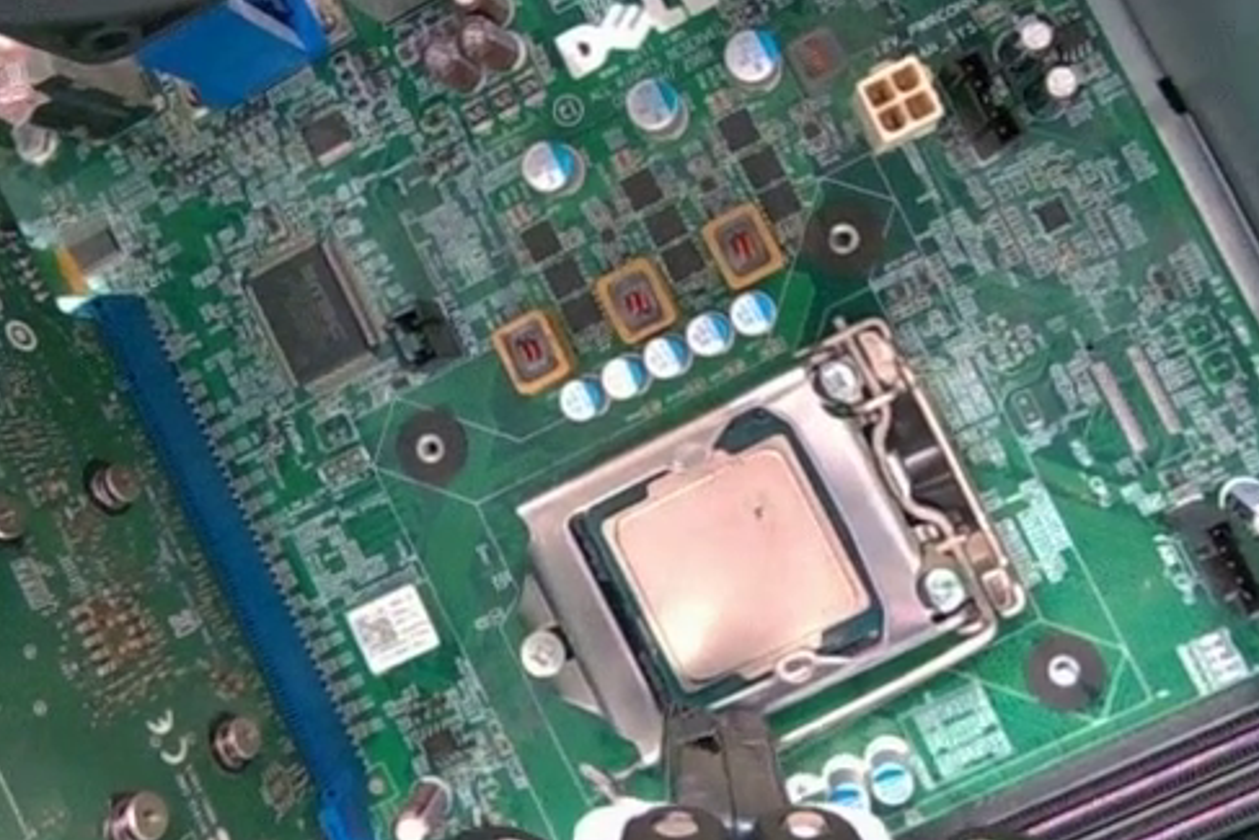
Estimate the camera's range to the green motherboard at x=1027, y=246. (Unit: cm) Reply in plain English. Depth: 16 centimeters.
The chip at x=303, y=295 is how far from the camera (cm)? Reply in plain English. 17 centimeters, roughly.
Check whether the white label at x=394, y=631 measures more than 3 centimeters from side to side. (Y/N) N
